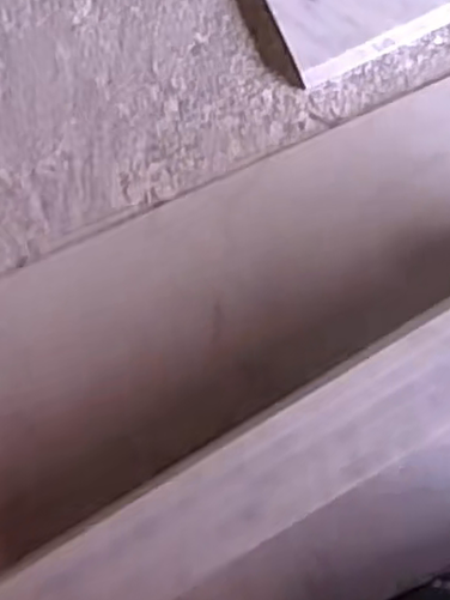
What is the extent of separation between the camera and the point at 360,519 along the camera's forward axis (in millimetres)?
582

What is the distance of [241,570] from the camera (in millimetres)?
585

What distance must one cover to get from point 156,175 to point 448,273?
0.729 ft

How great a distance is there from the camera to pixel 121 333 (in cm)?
60.3

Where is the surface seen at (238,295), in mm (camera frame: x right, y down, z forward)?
(11, -5, 591)

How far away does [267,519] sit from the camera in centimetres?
44.5

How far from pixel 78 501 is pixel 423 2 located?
418 mm

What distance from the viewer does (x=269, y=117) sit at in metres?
0.59

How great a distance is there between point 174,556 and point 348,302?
20.5cm

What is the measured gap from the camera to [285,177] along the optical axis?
57.4 cm

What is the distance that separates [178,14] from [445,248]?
0.26 meters

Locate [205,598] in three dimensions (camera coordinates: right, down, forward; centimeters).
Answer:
(-0.9, 18.8, 59.1)

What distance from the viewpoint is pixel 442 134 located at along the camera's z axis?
54.6 cm

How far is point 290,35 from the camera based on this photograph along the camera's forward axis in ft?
1.86

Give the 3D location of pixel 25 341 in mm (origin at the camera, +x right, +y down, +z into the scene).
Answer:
(-136, 25, 619)

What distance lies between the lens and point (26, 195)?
0.63 meters
